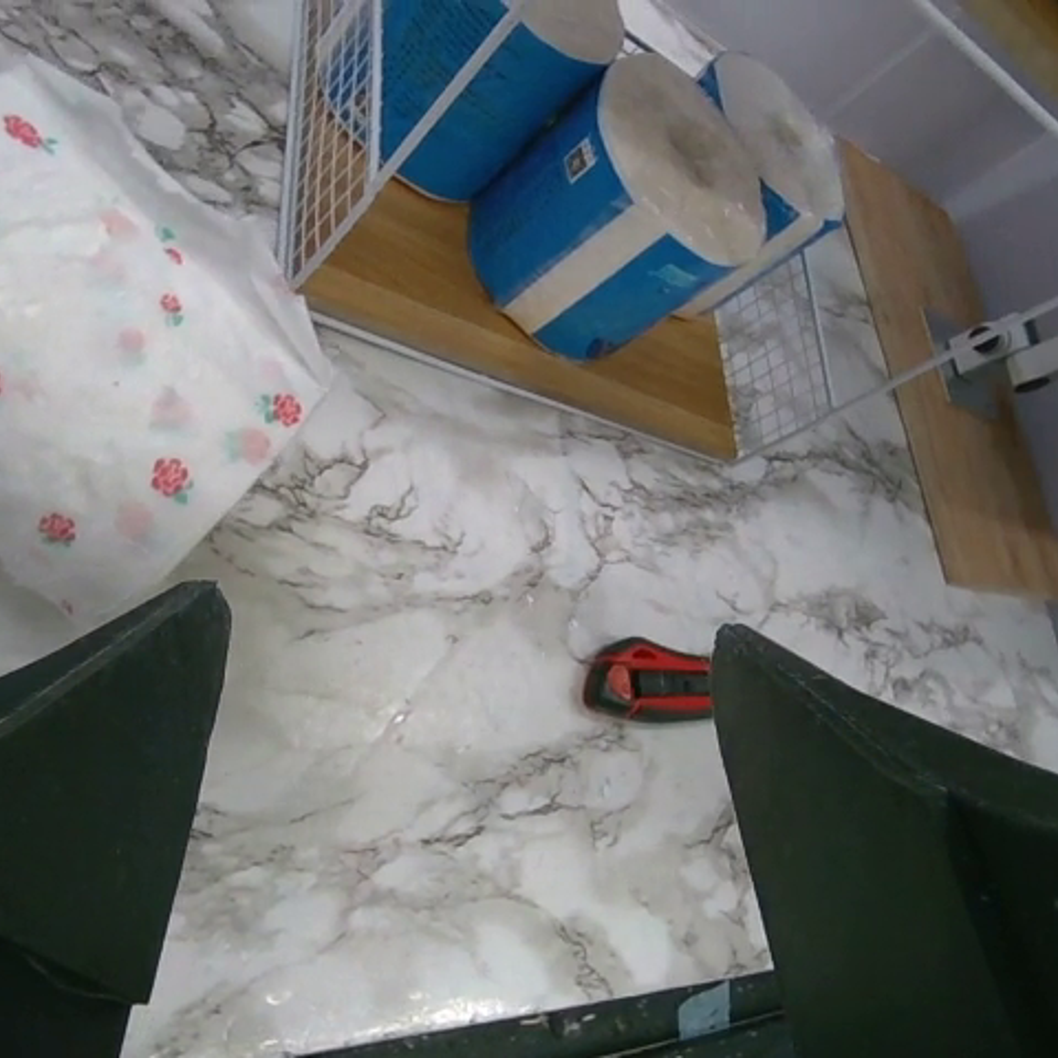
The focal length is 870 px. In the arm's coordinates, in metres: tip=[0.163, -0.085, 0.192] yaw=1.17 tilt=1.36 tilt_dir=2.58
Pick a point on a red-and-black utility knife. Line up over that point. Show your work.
Red-and-black utility knife: pixel (644, 682)
Where the gripper would land: (143, 784)
Error right in the image ≈ 0.218 m
Error up in the image ≈ 0.064 m
Image right, in the arm's axes = (cos(yaw), sin(yaw)) = (cos(1.17), sin(1.17)) = (0.390, 0.921)
Image up, in the arm's axes = (-sin(yaw), cos(yaw)) = (-0.921, 0.390)
Move = error right × image right + error up × image up = 0.218 × (0.390, 0.921) + 0.064 × (-0.921, 0.390) = (0.026, 0.226) m
Goal = tip + move = (0.163, -0.085) + (0.026, 0.226) = (0.189, 0.141) m
Distance to move = √(0.026² + 0.226²) = 0.227 m
Lined up already (within 0.02 m)? 0.227 ≥ 0.02, so no
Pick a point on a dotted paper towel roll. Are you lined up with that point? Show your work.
Dotted paper towel roll: pixel (565, 42)
Where the gripper would land: (143, 784)
Error right in the image ≈ 0.089 m
Error up in the image ≈ 0.297 m
Image right, in the arm's axes = (cos(yaw), sin(yaw)) = (cos(1.17), sin(1.17)) = (0.390, 0.921)
Image up, in the arm's axes = (-sin(yaw), cos(yaw)) = (-0.921, 0.390)
Move = error right × image right + error up × image up = 0.089 × (0.390, 0.921) + 0.297 × (-0.921, 0.390) = (-0.239, 0.198) m
Goal = tip + move = (0.163, -0.085) + (-0.239, 0.198) = (-0.076, 0.113) m
Distance to move = √((-0.239)² + 0.198²) = 0.310 m
Lined up (within 0.02 m)? 0.310 ≥ 0.02, so no
